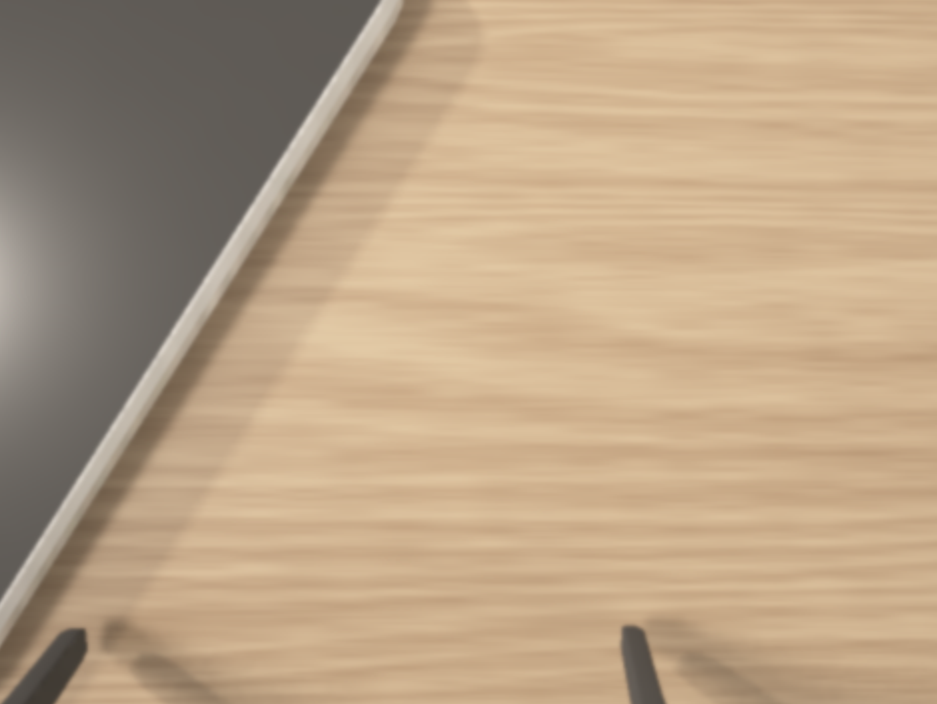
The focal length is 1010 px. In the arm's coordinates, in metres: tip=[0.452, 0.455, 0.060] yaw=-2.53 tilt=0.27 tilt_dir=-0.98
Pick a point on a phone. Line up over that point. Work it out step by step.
Phone: at (82, 173)
Spot straight below the gripper: (360, 628)
Error right in the image ≈ -0.043 m
Error up in the image ≈ 0.073 m
Image right, in the arm's axes = (cos(yaw), sin(yaw)) = (cos(-2.53), sin(-2.53)) = (-0.819, -0.574)
Image up, in the arm's axes = (-sin(yaw), cos(yaw)) = (0.574, -0.819)
Move = error right × image right + error up × image up = -0.043 × (-0.819, -0.574) + 0.073 × (0.574, -0.819) = (0.077, -0.035) m
Target = tip + move = (0.452, 0.455) + (0.077, -0.035) = (0.529, 0.420) m
Distance to move = √(0.077² + (-0.035)²) = 0.085 m
Already lined up (within 0.02 m)? 0.085 ≥ 0.02, so no
